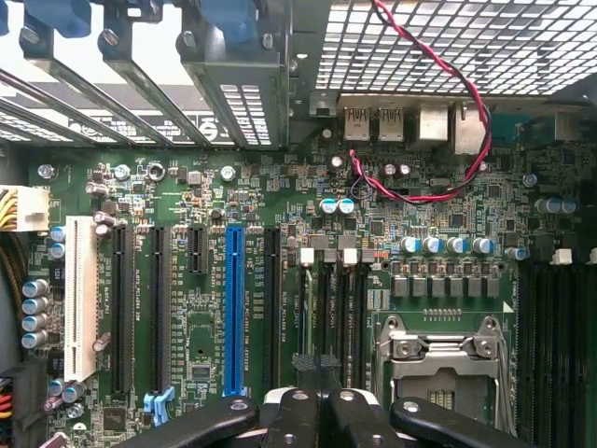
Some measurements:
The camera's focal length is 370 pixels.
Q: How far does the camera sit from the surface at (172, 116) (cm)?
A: 14.5 centimeters
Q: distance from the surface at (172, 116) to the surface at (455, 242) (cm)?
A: 15.6 centimeters
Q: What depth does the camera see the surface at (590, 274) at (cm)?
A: 20.7 centimeters
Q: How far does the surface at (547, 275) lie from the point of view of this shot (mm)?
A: 205 millimeters
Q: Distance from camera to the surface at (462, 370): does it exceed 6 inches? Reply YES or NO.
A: YES
